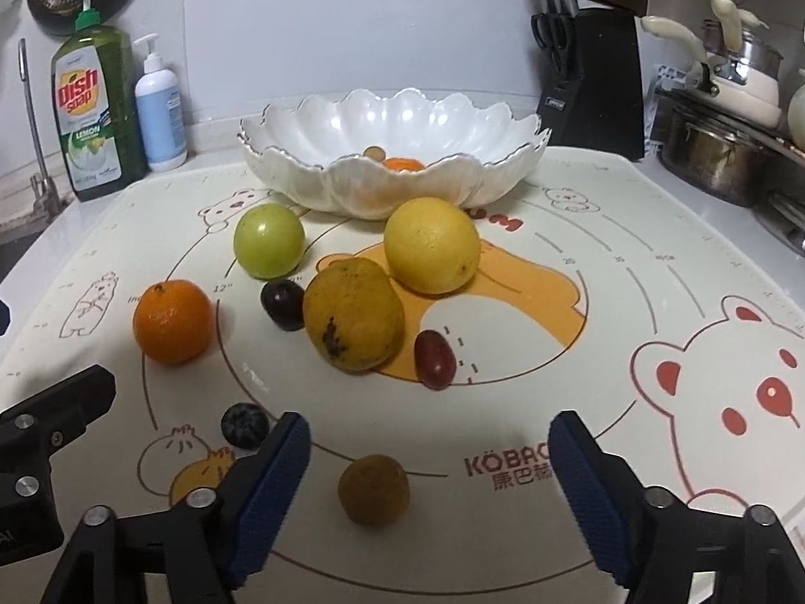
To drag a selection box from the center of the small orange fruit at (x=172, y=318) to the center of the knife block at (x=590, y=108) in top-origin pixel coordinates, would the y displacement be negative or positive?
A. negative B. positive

A

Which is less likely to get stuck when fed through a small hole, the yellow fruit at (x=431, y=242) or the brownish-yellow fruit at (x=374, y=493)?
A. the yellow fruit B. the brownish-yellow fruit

B

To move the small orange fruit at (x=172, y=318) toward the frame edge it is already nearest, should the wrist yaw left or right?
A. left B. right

B

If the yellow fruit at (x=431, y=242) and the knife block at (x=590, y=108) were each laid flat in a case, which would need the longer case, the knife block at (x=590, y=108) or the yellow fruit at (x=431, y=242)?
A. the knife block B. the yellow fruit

A

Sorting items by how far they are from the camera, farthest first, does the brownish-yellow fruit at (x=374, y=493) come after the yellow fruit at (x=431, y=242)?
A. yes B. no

A

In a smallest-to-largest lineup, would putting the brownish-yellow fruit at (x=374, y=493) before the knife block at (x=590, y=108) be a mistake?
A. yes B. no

B

